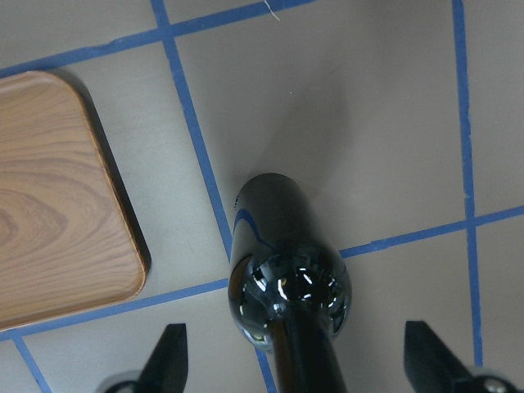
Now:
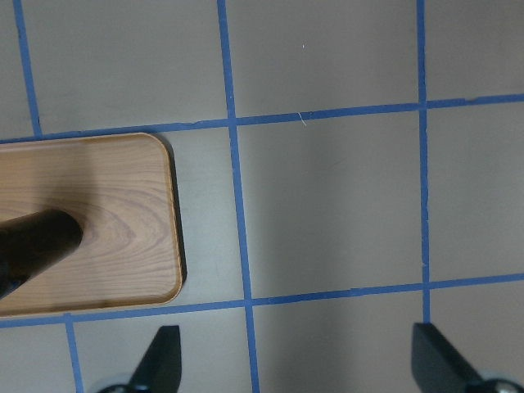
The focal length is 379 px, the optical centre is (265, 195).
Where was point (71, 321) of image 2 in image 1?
[19, 336]
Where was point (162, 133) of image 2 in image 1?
[66, 68]
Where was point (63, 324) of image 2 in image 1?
[10, 341]
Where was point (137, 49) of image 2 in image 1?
out of view
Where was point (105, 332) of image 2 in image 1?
[65, 342]
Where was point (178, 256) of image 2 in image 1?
[131, 238]
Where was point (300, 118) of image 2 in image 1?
[268, 9]
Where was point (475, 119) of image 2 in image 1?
out of view
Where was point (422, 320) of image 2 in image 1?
[466, 266]
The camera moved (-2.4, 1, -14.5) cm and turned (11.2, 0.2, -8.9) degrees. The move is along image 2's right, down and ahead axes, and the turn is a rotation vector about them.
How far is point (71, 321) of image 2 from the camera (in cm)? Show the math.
In image 1: (19, 336)
Lens distortion: small
Corrected for the turn = (19, 336) rotated by (-11.2, -0.2, 8.9) degrees = (-31, 383)
Parallax in x = -31 − 71 = -102 px
Pixels from centre = -31 − 265 = -296 px
Depth = (focal length × move right − pixels from centre × move ahead) ÷ parallax = (379 × (-2.4) − (-296) × (-14.5)) ÷ (-102) = (-909.6 − 4292) ÷ (-102) = -5201.6 ÷ (-102) = 51.0 cm
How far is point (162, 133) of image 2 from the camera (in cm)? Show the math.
In image 1: (66, 68)
Lens distortion: small
Corrected for the turn = (66, 68) rotated by (-11.2, -0.2, 8.9) degrees = (90, 118)
Parallax in x = 90 − 162 = -72 px
Pixels from centre = 90 − 265 = -175 px
Depth = (focal length × move right − pixels from centre × move ahead) ÷ parallax = (379 × (-2.4) − (-175) × (-14.5)) ÷ (-72) = (-909.6 − 2537.5) ÷ (-72) = -3447.1 ÷ (-72) = 47.9 cm
